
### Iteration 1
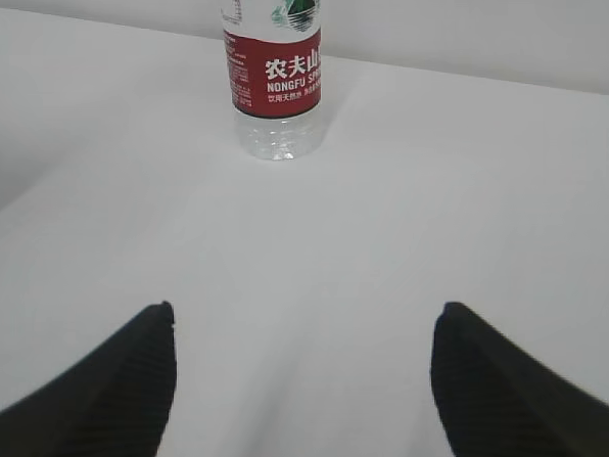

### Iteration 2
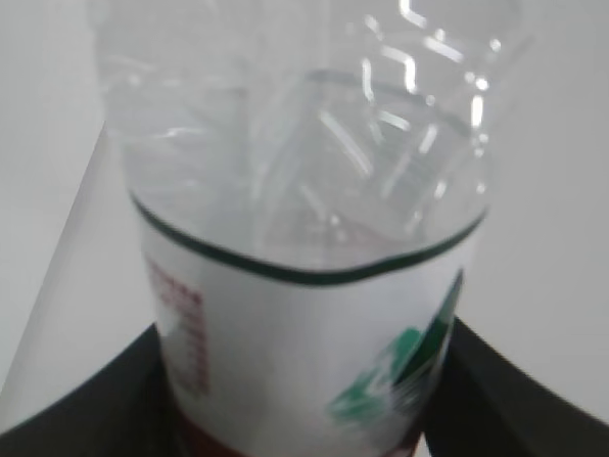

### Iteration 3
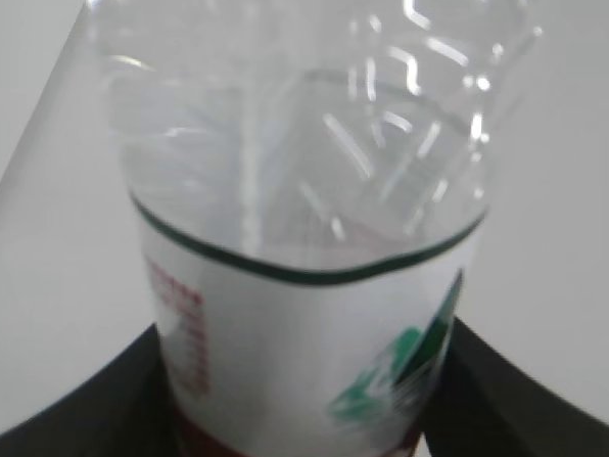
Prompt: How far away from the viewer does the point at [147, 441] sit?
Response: About 8.3cm.

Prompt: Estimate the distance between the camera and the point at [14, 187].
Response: About 49.2cm.

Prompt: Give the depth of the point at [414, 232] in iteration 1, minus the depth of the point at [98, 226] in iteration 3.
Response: -17.9cm.

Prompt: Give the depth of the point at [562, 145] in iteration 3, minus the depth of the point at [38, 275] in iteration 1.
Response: 16.5cm.

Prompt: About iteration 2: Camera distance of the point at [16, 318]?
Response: About 43.6cm.

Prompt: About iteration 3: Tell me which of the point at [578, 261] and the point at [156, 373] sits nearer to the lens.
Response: The point at [156, 373].

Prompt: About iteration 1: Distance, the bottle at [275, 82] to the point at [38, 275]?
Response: About 17.6cm.

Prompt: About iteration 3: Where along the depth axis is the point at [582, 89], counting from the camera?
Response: About 45.6cm.

